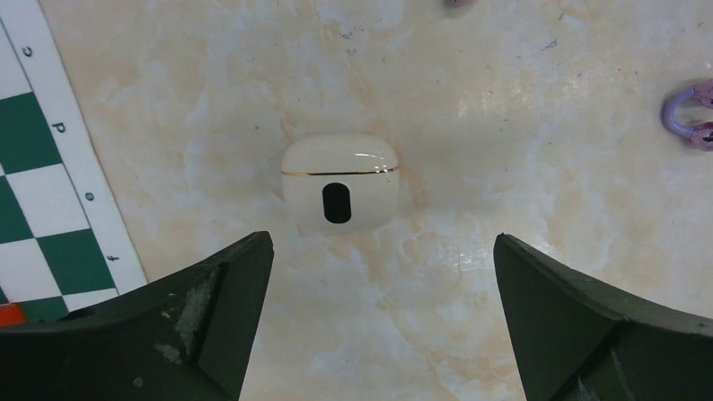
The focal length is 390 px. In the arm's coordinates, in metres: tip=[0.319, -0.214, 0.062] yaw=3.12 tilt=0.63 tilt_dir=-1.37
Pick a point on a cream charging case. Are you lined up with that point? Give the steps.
Cream charging case: pixel (340, 174)
Spot straight below the gripper: (389, 222)
Offset right in the image ≈ -0.020 m
Offset up in the image ≈ 0.023 m
Image right, in the arm's axes = (cos(yaw), sin(yaw)) = (cos(3.12), sin(3.12)) = (-1.000, 0.022)
Image up, in the arm's axes = (-sin(yaw), cos(yaw)) = (-0.022, -1.000)
Move = offset right × image right + offset up × image up = -0.020 × (-1.000, 0.022) + 0.023 × (-0.022, -1.000) = (0.019, -0.023) m
Goal = tip + move = (0.319, -0.214) + (0.019, -0.023) = (0.338, -0.237) m
Distance to move = √(0.019² + (-0.023)²) = 0.030 m
Lined up (within 0.02 m)? 0.030 ≥ 0.02, so no
